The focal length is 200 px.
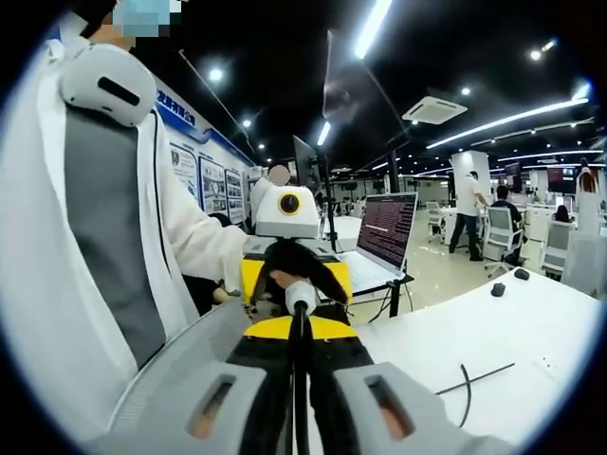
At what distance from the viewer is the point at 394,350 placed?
0.41m

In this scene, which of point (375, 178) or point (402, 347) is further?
point (375, 178)

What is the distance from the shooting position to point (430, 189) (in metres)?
5.00

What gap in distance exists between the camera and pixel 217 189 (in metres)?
2.89

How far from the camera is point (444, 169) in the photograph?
474.9cm

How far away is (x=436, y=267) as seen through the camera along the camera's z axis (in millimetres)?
2595

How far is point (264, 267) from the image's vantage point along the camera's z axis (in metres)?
0.17

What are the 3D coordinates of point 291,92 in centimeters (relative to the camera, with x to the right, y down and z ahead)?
(-19.1, -218.6, 264.7)

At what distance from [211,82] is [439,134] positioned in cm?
500.5

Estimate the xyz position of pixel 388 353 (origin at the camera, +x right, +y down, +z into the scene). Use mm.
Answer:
(215, 314, 404)

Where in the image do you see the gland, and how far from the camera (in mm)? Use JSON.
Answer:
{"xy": [301, 296], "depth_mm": 128}

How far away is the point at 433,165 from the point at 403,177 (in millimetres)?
1124

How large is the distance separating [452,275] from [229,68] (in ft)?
13.83

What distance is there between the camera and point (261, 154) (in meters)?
4.63

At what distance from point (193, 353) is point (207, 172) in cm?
287.4

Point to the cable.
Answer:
(299,379)

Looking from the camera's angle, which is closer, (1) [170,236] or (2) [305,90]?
(1) [170,236]

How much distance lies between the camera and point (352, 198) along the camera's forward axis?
15.848 feet

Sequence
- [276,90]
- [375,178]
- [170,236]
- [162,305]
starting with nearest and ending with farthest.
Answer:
[162,305]
[170,236]
[276,90]
[375,178]
